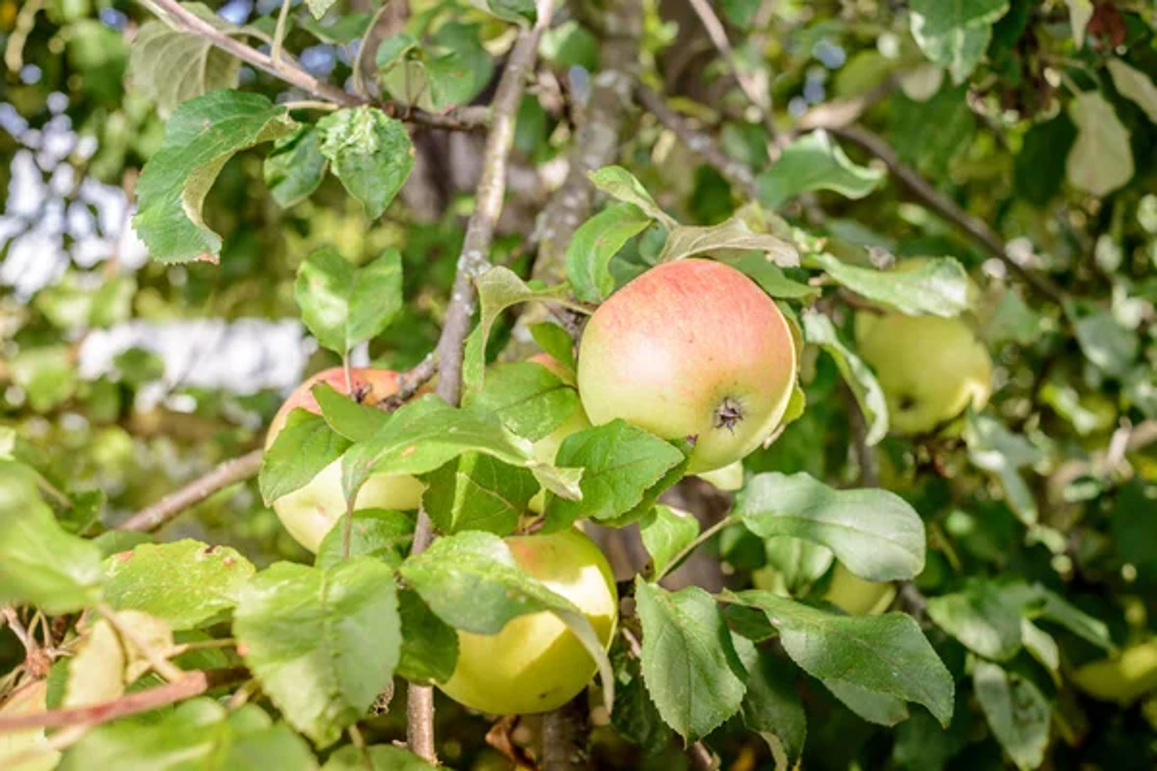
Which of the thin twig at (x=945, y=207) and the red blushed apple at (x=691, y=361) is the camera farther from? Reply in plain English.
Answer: The thin twig sits farther back.
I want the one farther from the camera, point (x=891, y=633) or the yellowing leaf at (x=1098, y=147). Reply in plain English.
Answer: The yellowing leaf at (x=1098, y=147), by depth.
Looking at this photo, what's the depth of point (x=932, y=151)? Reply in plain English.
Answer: 85.0 cm from the camera.
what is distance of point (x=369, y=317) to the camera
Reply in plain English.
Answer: Roughly 55.4 cm.
